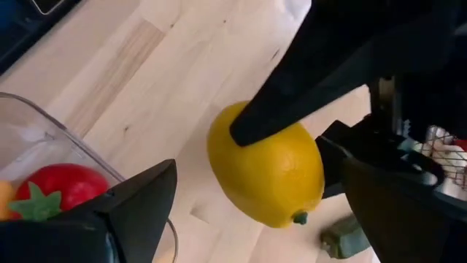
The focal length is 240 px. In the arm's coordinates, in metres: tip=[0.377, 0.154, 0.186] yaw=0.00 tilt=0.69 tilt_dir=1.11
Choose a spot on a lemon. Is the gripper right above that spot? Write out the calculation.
Lemon: pixel (266, 168)
Going straight down, the gripper lands at: (256, 172)
Offset right in the image ≈ -0.001 m
Offset up in the image ≈ 0.000 m
Image right, in the arm's axes = (cos(yaw), sin(yaw)) = (cos(0.00), sin(0.00)) = (1.000, 0.000)
Image up, in the arm's axes = (-sin(yaw), cos(yaw)) = (0.000, 1.000)
Move = offset right * image right + offset up * image up = -0.001 * (1.000, 0.000) + 0.000 * (0.000, 1.000) = (-0.001, 0.000) m
New position = tip + move = (0.377, 0.154) + (-0.001, 0.000) = (0.376, 0.154) m
Distance to move = sqrt((-0.001)^2 + 0.000^2) = 0.001 m
Lined up (within 0.02 m)? 0.001 < 0.02, so yes
